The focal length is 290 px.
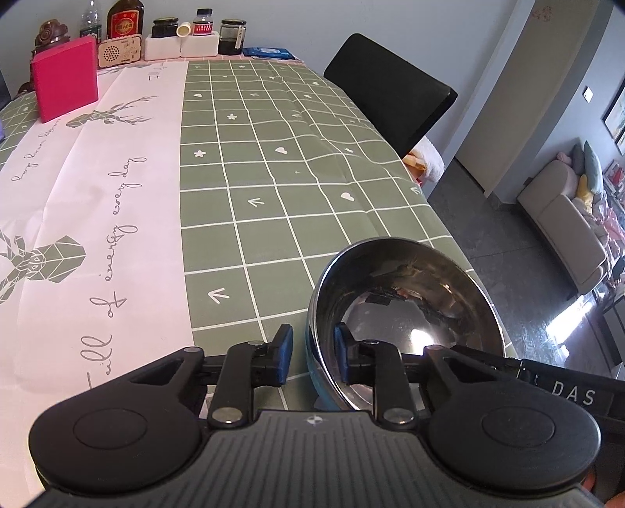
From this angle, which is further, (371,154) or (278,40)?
(278,40)

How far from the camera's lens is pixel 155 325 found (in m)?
0.175

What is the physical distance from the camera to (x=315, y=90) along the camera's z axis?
50.2cm

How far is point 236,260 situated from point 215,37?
639 millimetres

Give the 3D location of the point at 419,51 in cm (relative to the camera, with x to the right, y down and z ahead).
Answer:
(36.7, -73.0, 77.1)

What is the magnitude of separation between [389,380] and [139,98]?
513mm

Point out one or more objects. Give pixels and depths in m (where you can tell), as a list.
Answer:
- black chair (390, 93): 0.440 m
- blue outer shell (406, 308): 0.197 m
- green checked tablecloth (273, 176): 0.302 m
- red box (65, 78)

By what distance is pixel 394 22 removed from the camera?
2.187 feet

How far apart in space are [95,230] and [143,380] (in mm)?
205

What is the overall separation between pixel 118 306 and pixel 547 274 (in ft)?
7.857

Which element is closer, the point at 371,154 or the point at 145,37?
the point at 371,154

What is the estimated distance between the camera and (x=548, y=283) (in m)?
1.586

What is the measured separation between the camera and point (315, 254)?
0.816 ft

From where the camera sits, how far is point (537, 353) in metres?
1.188

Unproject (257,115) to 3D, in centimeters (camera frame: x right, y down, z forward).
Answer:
(-8.2, -21.1, 38.0)

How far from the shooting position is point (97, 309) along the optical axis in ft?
0.546

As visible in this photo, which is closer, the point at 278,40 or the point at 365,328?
the point at 365,328

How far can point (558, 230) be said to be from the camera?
160.5 cm
